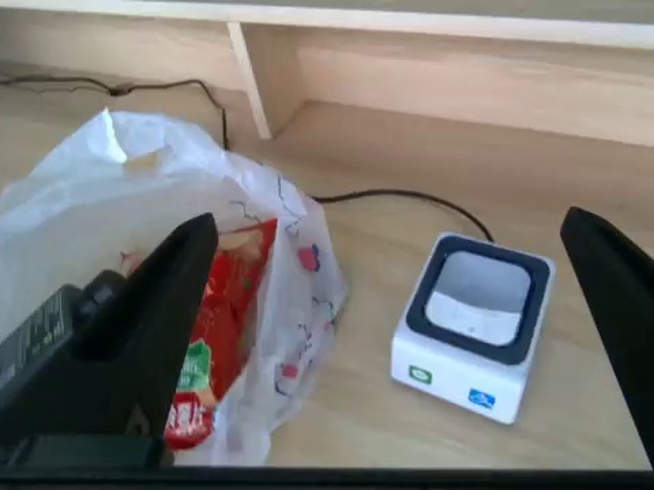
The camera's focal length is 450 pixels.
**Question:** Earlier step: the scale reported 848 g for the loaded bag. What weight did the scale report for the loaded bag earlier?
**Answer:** The scale reported 848 g for the loaded bag.

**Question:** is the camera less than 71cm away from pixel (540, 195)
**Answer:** yes

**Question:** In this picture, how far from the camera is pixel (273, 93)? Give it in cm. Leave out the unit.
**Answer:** 59.6

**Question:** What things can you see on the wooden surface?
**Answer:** A plastic bag holding a red package, a white device and a black cable.

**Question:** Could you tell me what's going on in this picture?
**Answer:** A white plastic bag with a red package inside sits on a light wooden surface, to the left of a small white device with a dark-rimmed opening on top. A black cable runs across the back, near a wooden divider. Dark gripper parts show at the left and right edges.

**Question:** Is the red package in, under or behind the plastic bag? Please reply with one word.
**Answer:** In

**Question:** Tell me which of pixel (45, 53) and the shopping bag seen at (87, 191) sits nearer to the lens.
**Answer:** shopping bag seen at (87, 191)

